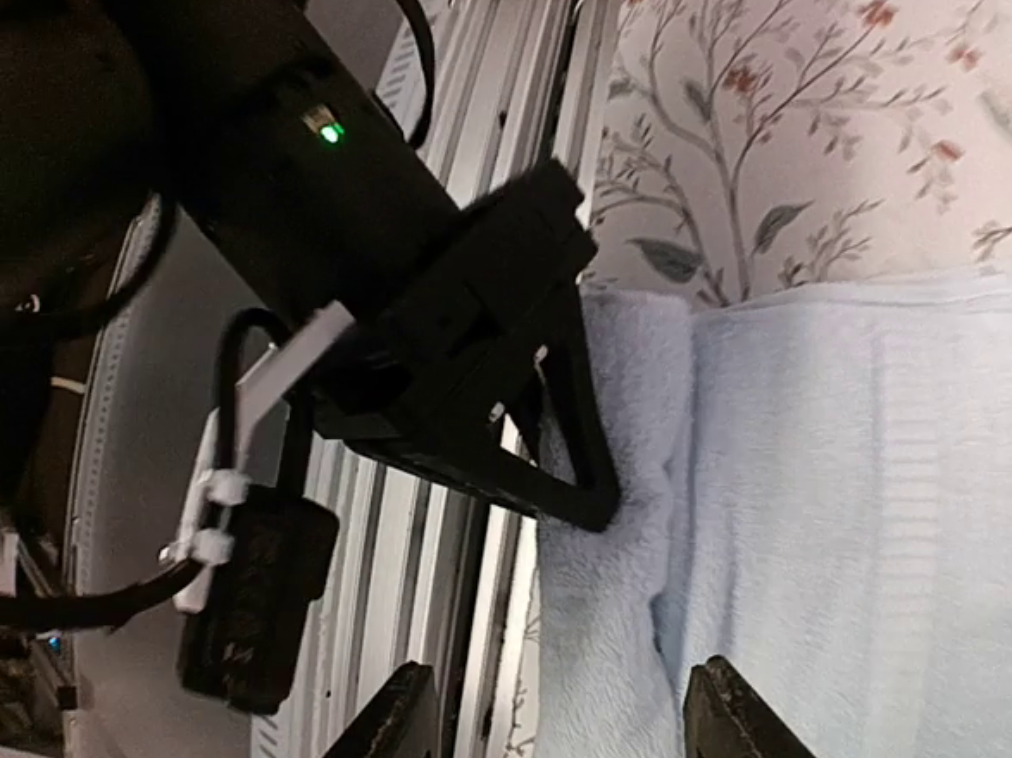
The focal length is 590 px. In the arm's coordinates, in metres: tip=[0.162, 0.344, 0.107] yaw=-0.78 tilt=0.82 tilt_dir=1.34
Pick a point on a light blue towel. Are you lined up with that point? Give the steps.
Light blue towel: pixel (859, 515)
Spot straight below the gripper: (723, 598)
Gap right in the picture ≈ 0.049 m
Gap up in the picture ≈ 0.024 m
Picture right, in the arm's axes = (cos(yaw), sin(yaw)) = (cos(-0.78), sin(-0.78)) = (0.711, -0.703)
Picture up, in the arm's axes = (-sin(yaw), cos(yaw)) = (0.703, 0.711)
Move = gap right * picture right + gap up * picture up = 0.049 * (0.711, -0.703) + 0.024 * (0.703, 0.711) = (0.052, -0.017) m
Goal = tip + move = (0.162, 0.344) + (0.052, -0.017) = (0.214, 0.327) m
Distance to move = sqrt(0.052^2 + (-0.017)^2) = 0.055 m
Lined up (within 0.02 m)? 0.055 >= 0.02, so no
